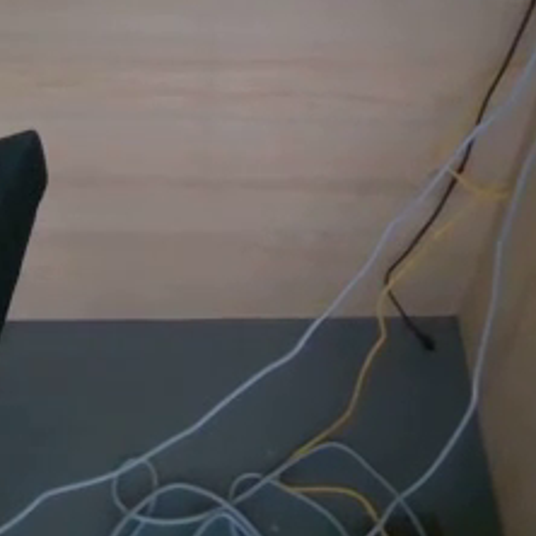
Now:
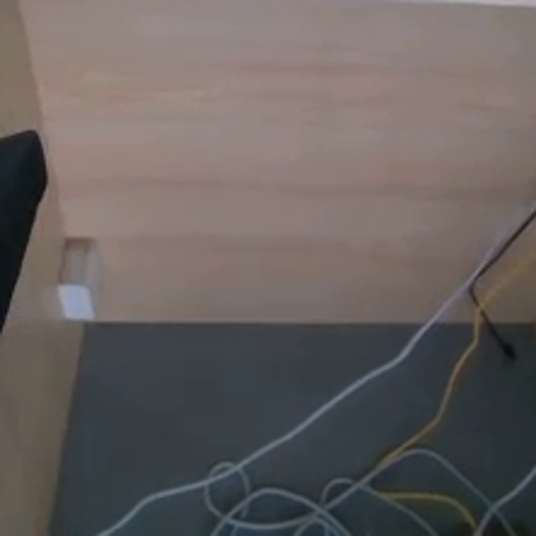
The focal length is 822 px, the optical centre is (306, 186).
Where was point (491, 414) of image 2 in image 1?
[404, 407]
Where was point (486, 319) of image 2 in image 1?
[402, 313]
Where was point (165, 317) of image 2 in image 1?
[80, 313]
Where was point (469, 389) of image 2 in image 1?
[383, 383]
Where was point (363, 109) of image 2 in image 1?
[252, 102]
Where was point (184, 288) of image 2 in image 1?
[96, 284]
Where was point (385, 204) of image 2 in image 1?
[287, 197]
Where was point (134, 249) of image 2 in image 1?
[39, 245]
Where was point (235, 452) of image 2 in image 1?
[143, 447]
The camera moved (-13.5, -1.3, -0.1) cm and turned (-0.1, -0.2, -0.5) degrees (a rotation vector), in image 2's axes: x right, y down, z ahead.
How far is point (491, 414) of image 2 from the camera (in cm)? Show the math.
Match in image 1: (404, 407)
Lens distortion: small
Corrected for the turn = (404, 407) rotated by (0.1, 0.2, 0.5) degrees = (405, 406)
Disparity in x = 405 - 491 = -86 px
Pixels from centre = 405 - 306 = 99 px
Depth = (focal length × move right - pixels from centre × move ahead) / disparity = (822 × (-13.5) - 99 × (-0.1)) / (-86) = (-11097 - (-9.9)) / (-86) = -11087.1 / (-86) = 128.9 cm
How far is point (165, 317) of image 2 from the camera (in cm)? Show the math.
Match in image 1: (80, 313)
Lens distortion: small
Corrected for the turn = (80, 313) rotated by (0.1, 0.2, 0.5) degrees = (82, 309)
Disparity in x = 82 - 165 = -83 px
Pixels from centre = 82 - 306 = -224 px
Depth = (focal length × move right - pixels from centre × move ahead) / disparity = (822 × (-13.5) - (-224) × (-0.1)) / (-83) = (-11097 - 22.4) / (-83) = -11119.4 / (-83) = 134.0 cm
